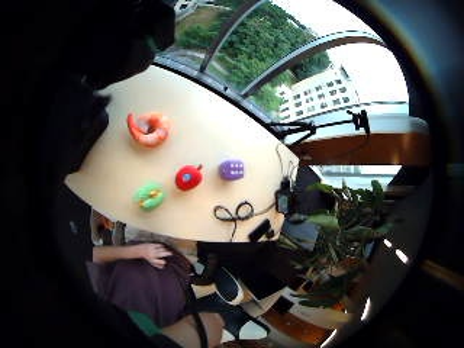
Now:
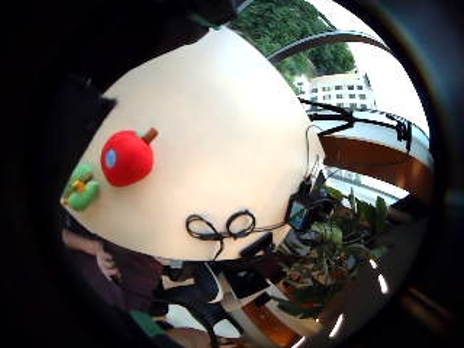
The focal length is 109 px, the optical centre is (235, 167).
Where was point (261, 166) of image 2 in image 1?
[248, 176]
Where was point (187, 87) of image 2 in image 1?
[207, 146]
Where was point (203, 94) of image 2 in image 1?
[214, 148]
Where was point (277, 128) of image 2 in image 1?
[254, 154]
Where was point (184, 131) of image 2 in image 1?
[210, 166]
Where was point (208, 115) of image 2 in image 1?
[218, 157]
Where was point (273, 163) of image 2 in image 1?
[255, 173]
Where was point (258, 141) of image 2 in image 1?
[244, 164]
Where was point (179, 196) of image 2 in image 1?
[210, 195]
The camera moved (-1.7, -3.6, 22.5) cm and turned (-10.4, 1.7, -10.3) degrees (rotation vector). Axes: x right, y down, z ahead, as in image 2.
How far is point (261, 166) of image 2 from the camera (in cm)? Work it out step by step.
In image 1: (248, 176)
Lens distortion: small
Without the rotation = (248, 176) rotated by (10.4, -1.7, 10.3) degrees = (245, 158)
Disparity in x = 245 − 261 = -16 px
Pixels from centre = 245 − 235 = 10 px
Depth = (focal length × move right − pixels from centre × move ahead) / disparity = (109 × (-1.7) − 10 × 22.5) / (-16) = (-185.3 − 225) / (-16) = -410.3 / (-16) = 25.6 cm
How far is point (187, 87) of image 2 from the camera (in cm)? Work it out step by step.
In image 1: (207, 146)
Lens distortion: too large to triangulate
Depth ≈ 14.1 cm
